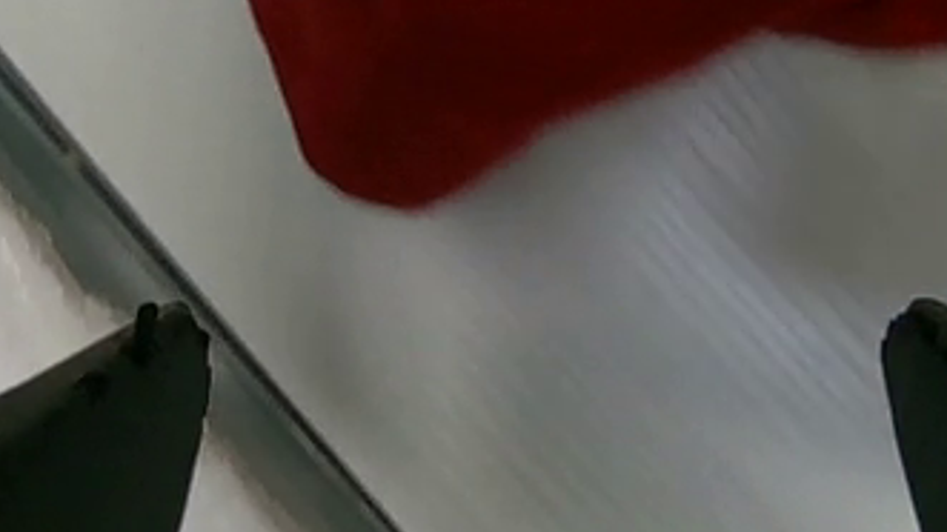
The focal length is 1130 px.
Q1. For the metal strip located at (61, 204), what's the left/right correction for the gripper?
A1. Left 9.1 cm

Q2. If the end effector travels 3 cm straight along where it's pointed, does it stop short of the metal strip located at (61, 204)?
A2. Yes

